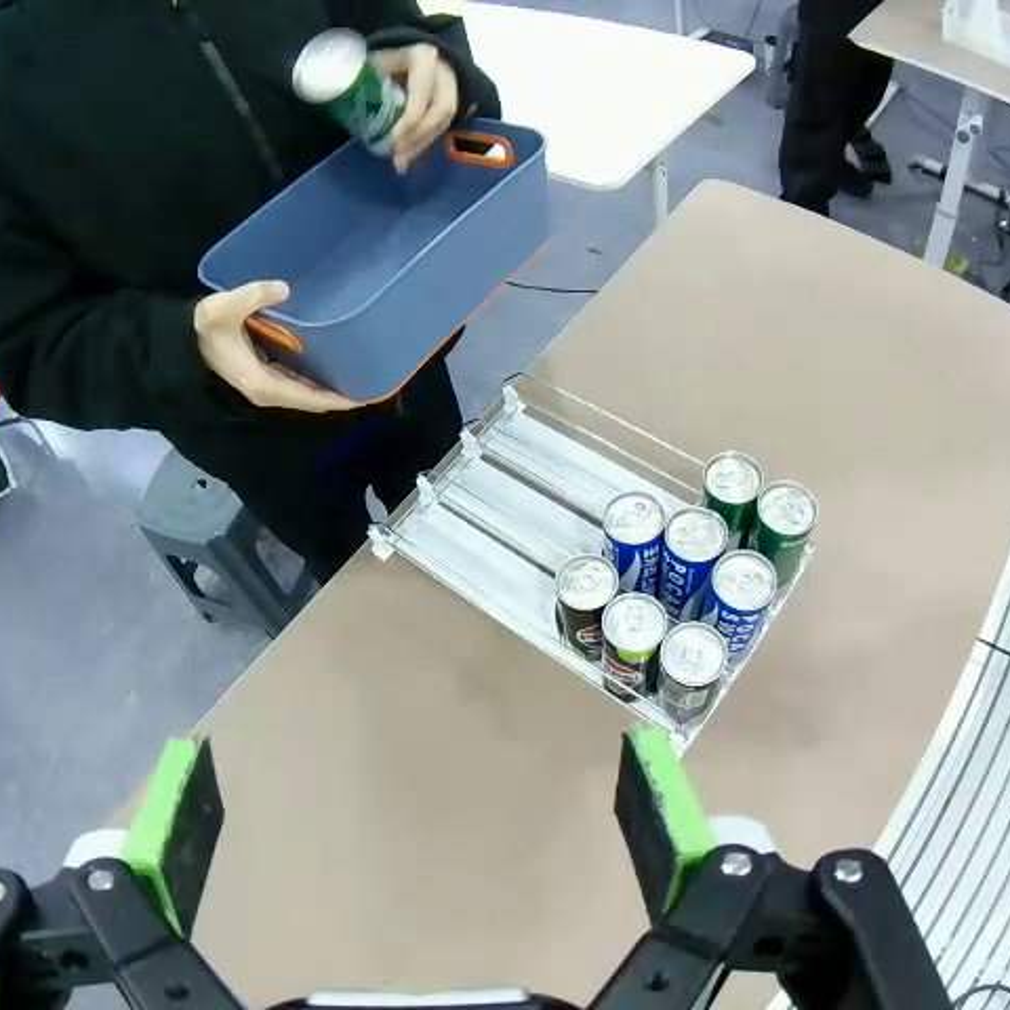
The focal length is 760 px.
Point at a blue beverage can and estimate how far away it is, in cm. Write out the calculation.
Location: (634, 516)
Opposite edges: (607, 543), (661, 543)
Size in the image = 661 - 607 = 54 px
Actual size ~ 4.5 cm
Distance from the camera = focal length * actual size / size in the image = 760 * 4.5 / 54 = 63.3 cm
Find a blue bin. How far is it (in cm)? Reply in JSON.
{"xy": [428, 251], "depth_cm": 52.4}
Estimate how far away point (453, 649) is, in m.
0.727
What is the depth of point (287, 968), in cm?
59.1
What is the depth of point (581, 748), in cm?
64.7
